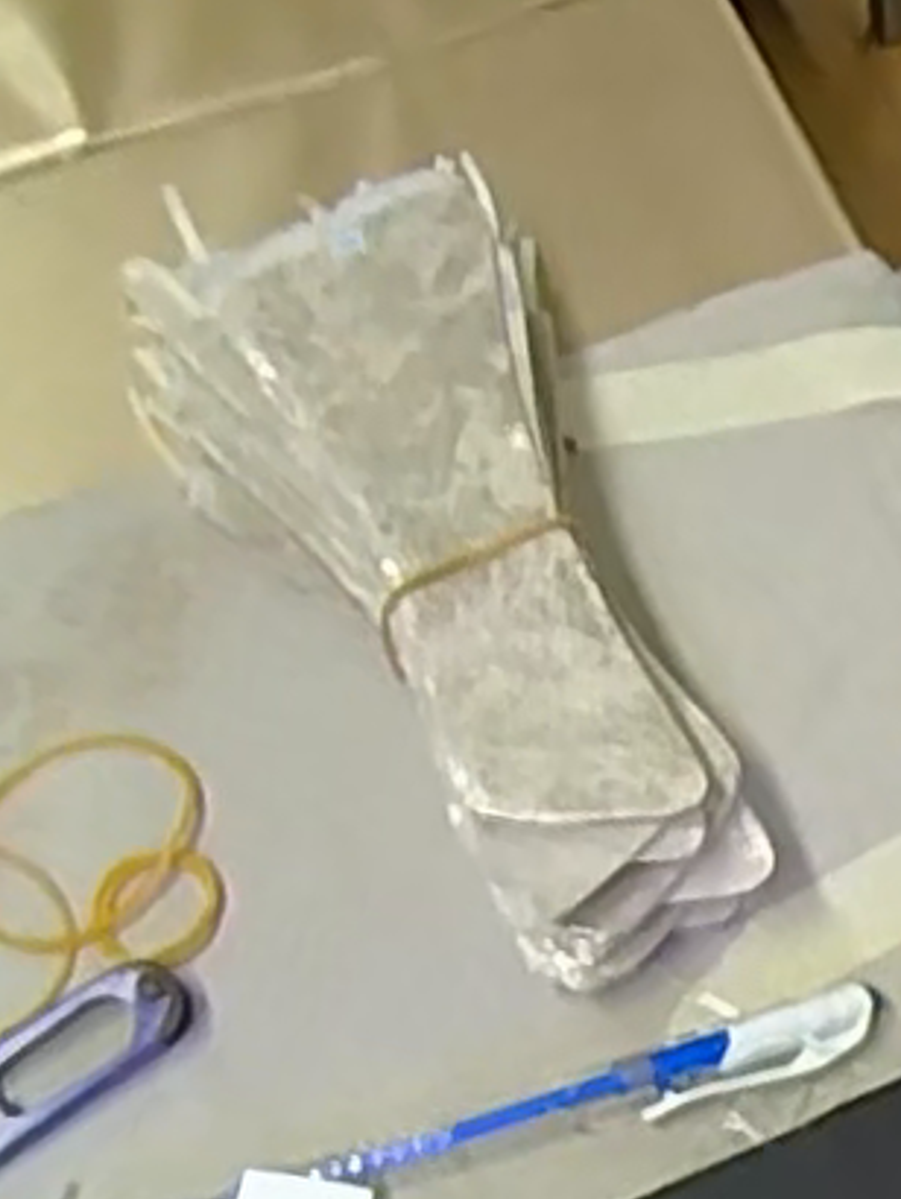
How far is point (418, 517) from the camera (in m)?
0.369
